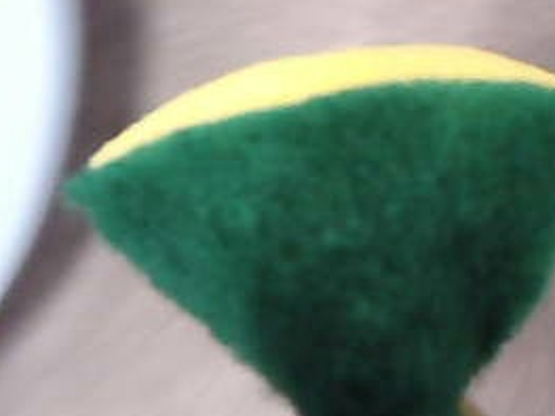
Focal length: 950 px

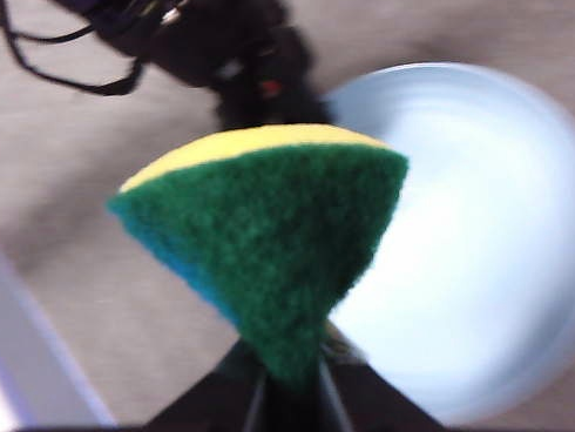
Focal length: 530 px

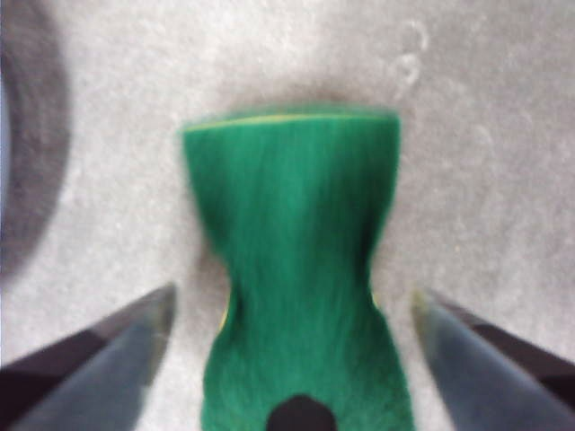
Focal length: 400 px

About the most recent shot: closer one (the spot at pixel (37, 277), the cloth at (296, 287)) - The cloth at (296, 287)
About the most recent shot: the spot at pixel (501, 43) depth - 0.149 m
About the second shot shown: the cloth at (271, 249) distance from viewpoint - 0.089 m
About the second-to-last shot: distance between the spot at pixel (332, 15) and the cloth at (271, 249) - 0.404 m
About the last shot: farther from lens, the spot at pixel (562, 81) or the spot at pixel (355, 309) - The spot at pixel (562, 81)
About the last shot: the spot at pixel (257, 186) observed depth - 0.116 m
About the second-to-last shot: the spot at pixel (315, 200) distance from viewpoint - 0.088 m
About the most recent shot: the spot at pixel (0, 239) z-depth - 0.157 m
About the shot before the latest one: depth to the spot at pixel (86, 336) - 0.376 m
